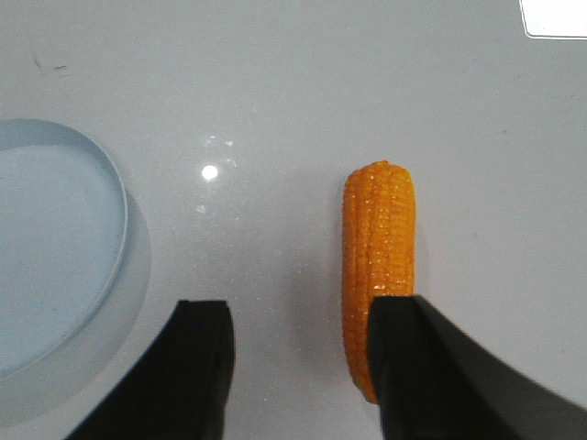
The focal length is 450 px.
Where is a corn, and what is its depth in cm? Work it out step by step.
Position in the image: (378, 199)
Opposite edges: (342, 281), (413, 282)
Size in the image = sqrt((413 - 342)^2 + (282 - 281)^2) = 71 px
Physical size ≈ 3.9 cm
Depth = focal length * physical size / size in the image = 450 * 3.9 / 71 = 24.7 cm
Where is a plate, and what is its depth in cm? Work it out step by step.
Position in the image: (64, 210)
Opposite edges: (63, 126), (63, 341)
Size in the image = 341 - 126 = 215 px
Physical size ≈ 15.0 cm
Depth = focal length * physical size / size in the image = 450 * 15.0 / 215 = 31.4 cm
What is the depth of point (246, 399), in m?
0.261
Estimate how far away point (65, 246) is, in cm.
30.4
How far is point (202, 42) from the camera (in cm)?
37.5
